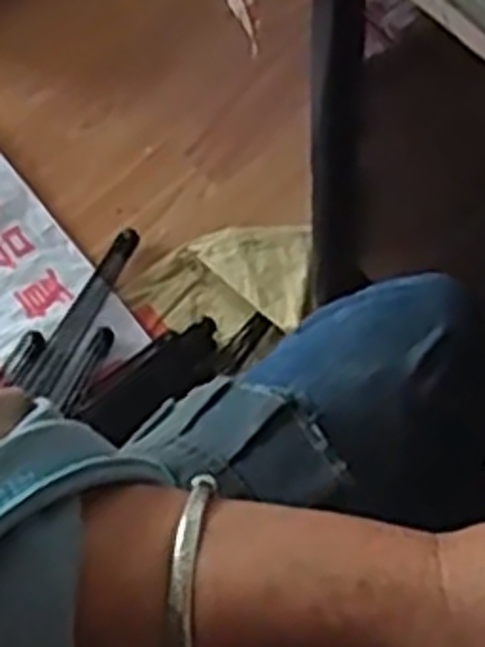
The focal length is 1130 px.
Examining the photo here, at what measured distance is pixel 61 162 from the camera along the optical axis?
1246 millimetres

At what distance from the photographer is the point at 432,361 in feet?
1.858

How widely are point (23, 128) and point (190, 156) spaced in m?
0.185

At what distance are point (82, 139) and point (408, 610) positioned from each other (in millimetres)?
1071

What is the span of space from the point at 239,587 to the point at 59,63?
1121mm

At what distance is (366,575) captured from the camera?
242mm

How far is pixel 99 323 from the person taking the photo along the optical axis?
1.147 m

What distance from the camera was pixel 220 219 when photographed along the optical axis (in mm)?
1228

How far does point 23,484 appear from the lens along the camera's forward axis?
252 mm

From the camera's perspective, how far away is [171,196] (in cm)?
122.5

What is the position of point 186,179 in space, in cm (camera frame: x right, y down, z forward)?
(-5.9, -15.5, 123.5)

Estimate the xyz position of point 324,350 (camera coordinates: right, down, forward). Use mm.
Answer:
(42, 14, 575)

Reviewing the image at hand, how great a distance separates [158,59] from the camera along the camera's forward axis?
4.193 ft

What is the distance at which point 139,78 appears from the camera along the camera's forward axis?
50.16 inches

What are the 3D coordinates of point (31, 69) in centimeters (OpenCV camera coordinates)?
(-23.3, -28.2, 129.2)

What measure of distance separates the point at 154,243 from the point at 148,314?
80 mm
